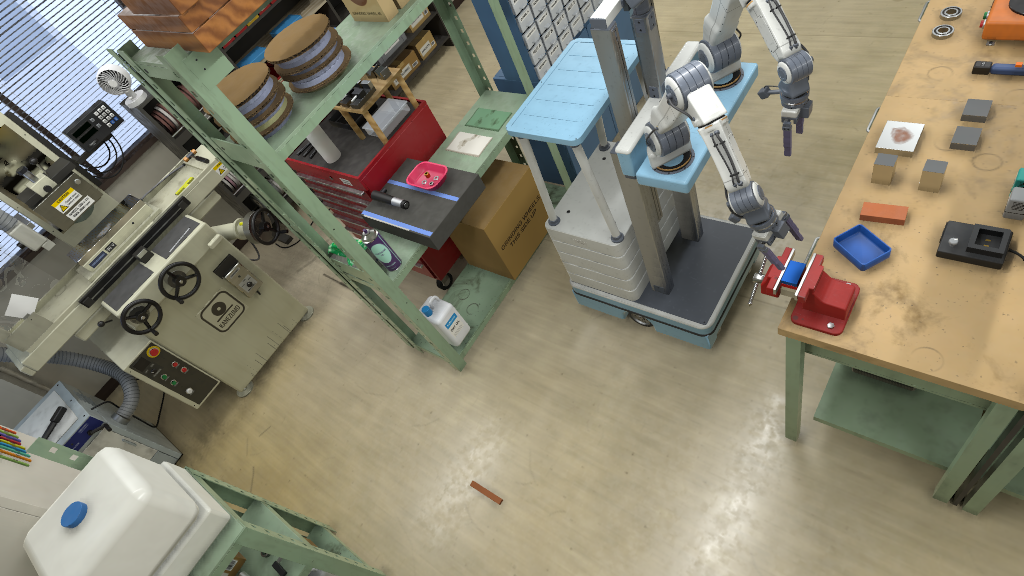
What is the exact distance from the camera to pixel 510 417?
266.1cm

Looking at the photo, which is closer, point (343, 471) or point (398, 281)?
point (398, 281)

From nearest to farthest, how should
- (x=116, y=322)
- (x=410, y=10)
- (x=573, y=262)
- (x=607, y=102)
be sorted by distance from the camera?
1. (x=607, y=102)
2. (x=410, y=10)
3. (x=573, y=262)
4. (x=116, y=322)

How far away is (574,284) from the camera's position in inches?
105.64

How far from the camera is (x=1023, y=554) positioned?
1760 mm

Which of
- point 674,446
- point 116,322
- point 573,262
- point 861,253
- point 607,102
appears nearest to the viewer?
point 861,253

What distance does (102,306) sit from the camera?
283.9 cm

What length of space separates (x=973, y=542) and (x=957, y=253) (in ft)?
3.27

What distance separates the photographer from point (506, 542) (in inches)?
92.30

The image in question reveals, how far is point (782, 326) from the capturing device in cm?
158.1

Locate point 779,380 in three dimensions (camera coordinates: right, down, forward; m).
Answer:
(1.076, 0.372, 2.317)

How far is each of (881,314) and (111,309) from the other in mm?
3116

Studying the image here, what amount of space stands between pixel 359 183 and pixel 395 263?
44.7 cm

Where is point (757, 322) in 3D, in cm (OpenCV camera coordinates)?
(106.0, 14.9, 249.0)

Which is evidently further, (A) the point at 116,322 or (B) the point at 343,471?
(A) the point at 116,322

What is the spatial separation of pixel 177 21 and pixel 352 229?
1.78m

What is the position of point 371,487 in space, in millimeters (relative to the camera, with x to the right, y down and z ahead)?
(-662, 940, 2717)

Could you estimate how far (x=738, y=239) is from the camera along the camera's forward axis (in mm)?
2499

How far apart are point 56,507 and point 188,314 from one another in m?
1.45

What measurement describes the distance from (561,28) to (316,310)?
215.8 cm

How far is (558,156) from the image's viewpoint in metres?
3.04

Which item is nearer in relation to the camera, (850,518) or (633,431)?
(850,518)

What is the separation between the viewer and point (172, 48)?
1.52 m
